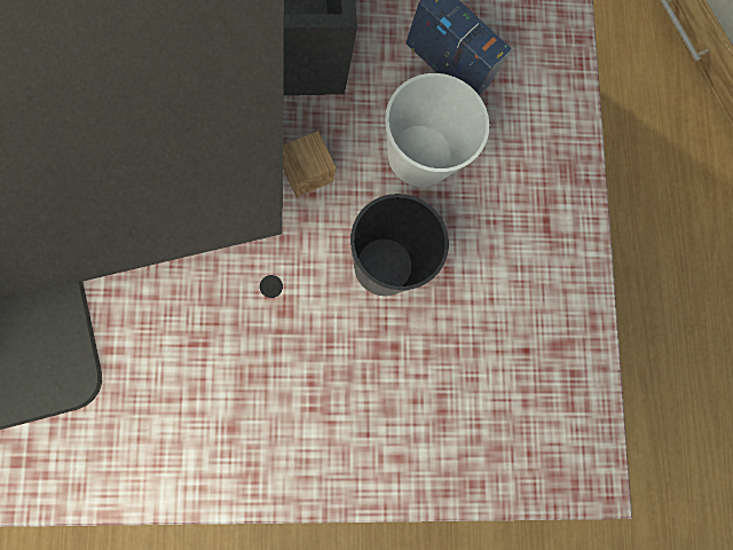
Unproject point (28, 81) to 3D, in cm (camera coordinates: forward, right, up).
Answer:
(25.7, -12.0, 6.9)

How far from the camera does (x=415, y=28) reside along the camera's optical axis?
67.9cm

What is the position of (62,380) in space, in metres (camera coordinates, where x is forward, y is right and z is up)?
(0.603, -0.254, -0.088)

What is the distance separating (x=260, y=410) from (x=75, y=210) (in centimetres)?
28.9

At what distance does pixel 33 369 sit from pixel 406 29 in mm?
465

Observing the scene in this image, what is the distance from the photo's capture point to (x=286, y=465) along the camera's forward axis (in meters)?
0.619

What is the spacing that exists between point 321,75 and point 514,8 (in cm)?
22.5

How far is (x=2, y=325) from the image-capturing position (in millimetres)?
606

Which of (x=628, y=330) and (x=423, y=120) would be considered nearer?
(x=423, y=120)

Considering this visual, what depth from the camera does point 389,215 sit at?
24.31 inches

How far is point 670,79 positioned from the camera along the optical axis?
146.7 cm

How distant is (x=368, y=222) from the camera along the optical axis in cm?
61.1

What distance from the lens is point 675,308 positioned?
4.487 feet

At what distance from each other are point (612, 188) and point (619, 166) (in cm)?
4.8

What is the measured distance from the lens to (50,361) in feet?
1.985

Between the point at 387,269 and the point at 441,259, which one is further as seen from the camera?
the point at 387,269
